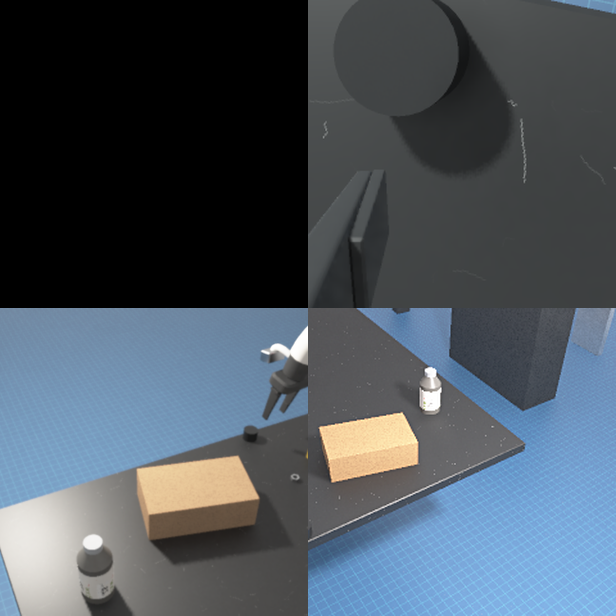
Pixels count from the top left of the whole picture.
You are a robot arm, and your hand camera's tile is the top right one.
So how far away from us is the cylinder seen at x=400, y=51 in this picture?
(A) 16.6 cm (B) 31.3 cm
(A) 16.6 cm
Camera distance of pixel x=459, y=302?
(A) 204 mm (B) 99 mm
(A) 204 mm
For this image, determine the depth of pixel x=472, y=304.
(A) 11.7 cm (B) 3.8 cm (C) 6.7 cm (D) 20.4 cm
(D) 20.4 cm
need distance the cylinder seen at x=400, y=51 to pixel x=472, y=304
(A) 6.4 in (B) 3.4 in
(B) 3.4 in
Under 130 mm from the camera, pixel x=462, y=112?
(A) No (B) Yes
(A) No
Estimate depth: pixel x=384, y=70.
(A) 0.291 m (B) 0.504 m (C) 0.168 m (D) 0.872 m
(C) 0.168 m
